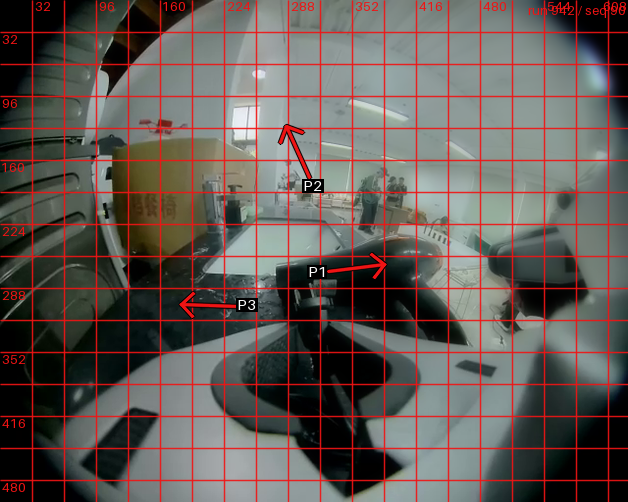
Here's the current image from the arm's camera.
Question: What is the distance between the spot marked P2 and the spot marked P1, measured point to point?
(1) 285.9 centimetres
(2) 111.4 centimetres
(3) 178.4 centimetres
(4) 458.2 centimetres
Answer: 4

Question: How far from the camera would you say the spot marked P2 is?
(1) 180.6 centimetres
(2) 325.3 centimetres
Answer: 2

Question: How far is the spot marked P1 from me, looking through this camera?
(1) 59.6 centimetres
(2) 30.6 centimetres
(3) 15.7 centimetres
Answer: 3

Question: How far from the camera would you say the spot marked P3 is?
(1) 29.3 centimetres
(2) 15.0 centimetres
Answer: 2

